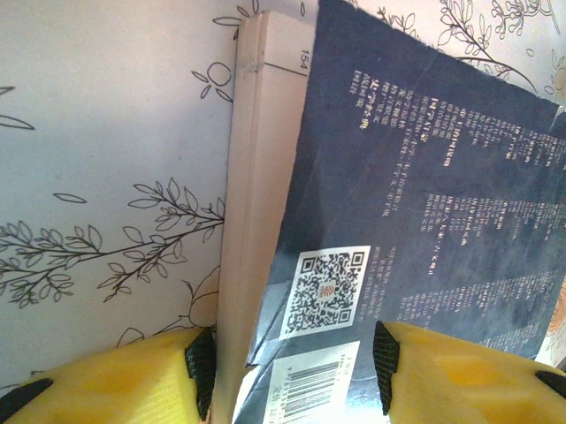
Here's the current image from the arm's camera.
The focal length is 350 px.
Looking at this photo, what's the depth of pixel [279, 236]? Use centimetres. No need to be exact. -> Around 8 centimetres.
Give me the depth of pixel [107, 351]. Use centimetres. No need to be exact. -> Around 8 centimetres.
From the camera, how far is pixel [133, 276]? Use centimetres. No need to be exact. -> Around 8 centimetres.
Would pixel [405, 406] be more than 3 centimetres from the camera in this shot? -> Yes.
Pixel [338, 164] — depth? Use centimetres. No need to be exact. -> Around 8 centimetres.
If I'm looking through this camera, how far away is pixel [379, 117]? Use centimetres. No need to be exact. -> Around 8 centimetres.
